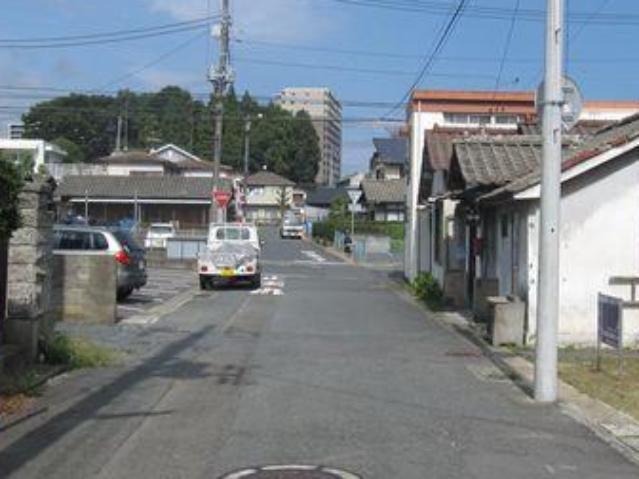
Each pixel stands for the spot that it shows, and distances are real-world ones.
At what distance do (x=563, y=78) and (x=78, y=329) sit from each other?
998 centimetres

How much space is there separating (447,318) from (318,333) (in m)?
5.51

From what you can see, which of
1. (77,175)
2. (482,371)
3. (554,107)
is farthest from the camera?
(77,175)

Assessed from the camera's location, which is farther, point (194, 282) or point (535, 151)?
point (194, 282)

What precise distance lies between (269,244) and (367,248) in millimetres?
20108

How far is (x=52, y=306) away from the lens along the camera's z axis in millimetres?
13586

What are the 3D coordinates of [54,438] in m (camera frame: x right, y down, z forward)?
(-2.25, 1.69, 8.59)

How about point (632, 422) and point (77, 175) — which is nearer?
point (632, 422)

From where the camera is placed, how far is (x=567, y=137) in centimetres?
2338

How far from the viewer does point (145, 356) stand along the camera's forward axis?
14.5 meters

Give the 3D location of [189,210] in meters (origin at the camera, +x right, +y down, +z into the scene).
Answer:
(-9.54, -2.19, 73.11)

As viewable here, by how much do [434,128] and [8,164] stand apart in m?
23.2

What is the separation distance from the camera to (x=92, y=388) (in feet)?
37.2

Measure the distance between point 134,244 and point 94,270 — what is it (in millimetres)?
6820

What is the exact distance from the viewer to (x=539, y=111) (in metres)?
11.3

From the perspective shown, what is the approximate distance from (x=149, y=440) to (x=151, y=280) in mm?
25356

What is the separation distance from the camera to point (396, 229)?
70.2 metres

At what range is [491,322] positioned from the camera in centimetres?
1675

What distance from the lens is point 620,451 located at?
8.54 metres

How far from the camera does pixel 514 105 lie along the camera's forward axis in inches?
1876

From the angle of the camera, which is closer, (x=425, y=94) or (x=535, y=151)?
(x=535, y=151)

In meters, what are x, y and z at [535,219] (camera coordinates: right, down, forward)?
(3.70, -0.34, 16.80)

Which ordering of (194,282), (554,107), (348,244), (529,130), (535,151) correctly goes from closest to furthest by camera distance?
(554,107) < (535,151) < (529,130) < (194,282) < (348,244)
